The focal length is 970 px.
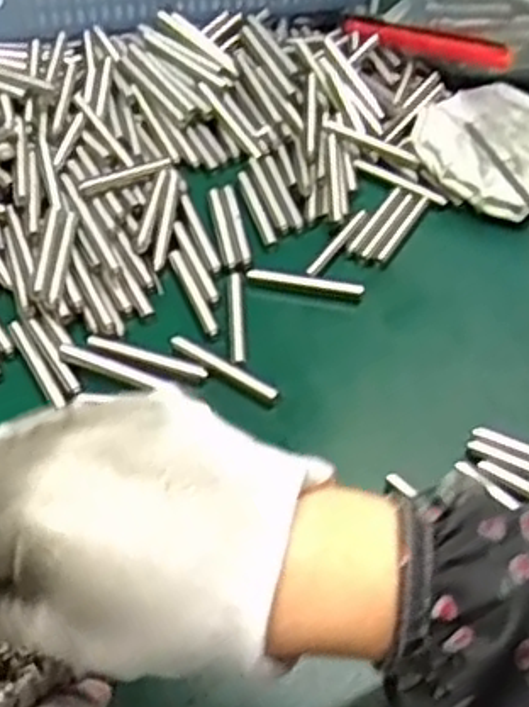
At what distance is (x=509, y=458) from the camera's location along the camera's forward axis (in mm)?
424

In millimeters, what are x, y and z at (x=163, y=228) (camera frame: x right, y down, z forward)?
(-52, -65, 510)

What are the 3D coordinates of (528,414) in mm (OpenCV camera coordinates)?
(123, 28, 447)

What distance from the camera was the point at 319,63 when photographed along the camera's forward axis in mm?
586

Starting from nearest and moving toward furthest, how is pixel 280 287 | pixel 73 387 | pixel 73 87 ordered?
pixel 73 387
pixel 280 287
pixel 73 87

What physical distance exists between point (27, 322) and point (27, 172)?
0.280ft

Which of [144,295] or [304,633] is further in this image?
[144,295]

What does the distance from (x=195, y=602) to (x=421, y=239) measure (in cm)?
32.6

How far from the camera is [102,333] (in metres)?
0.467

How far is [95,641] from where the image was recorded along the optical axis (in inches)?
10.08

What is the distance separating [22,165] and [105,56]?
0.381 feet

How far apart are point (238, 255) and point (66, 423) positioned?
0.793 feet

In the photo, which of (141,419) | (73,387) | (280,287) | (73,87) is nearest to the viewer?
(141,419)

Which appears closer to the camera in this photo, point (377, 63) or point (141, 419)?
point (141, 419)

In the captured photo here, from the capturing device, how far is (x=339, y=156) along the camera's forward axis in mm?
549

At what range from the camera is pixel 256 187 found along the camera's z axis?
21.35 inches

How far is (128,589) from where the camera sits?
24.4cm

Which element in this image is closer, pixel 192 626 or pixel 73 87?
pixel 192 626

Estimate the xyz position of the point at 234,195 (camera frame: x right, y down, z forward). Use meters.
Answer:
(-0.016, -0.086, 0.537)

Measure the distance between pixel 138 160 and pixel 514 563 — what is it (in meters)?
0.366

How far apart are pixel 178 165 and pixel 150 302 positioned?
112 mm

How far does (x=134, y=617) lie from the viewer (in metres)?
0.246

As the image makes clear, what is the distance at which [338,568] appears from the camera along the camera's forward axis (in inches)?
9.71
